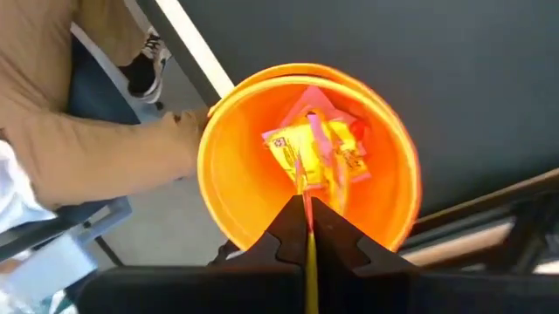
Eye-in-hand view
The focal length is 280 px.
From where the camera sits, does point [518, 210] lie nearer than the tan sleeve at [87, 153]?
Yes
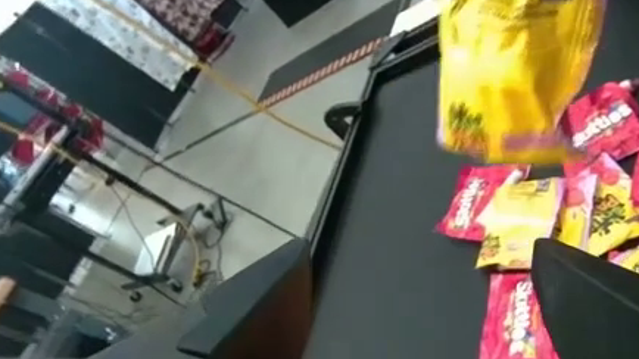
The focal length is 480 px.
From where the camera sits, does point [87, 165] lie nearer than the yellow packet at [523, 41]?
No
